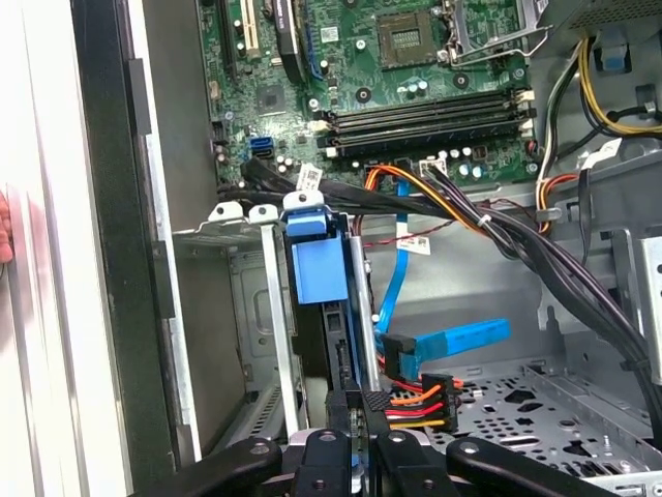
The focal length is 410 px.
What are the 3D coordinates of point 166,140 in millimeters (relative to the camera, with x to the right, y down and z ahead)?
(-73, -51, 185)

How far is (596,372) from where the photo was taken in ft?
0.901

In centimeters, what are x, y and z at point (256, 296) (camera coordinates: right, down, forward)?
(-5.8, 3.5, 33.2)

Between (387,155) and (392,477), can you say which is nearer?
(392,477)

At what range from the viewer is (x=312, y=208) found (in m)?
0.176

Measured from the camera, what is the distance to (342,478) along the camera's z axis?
90 millimetres

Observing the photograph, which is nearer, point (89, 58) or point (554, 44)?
point (89, 58)

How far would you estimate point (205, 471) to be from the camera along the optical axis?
3.73 inches

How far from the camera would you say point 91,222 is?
0.344 metres

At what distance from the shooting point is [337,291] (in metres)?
0.174

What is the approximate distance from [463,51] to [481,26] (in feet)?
0.081

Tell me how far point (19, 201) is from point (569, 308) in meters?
0.418

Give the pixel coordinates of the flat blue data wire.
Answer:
(455,340)

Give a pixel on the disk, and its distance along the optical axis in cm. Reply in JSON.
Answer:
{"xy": [312, 264], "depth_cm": 17.5}

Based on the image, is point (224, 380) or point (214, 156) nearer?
point (224, 380)

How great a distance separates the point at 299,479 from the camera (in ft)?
0.293

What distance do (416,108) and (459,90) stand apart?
0.123ft

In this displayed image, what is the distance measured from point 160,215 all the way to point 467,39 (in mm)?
264

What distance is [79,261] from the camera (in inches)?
13.56
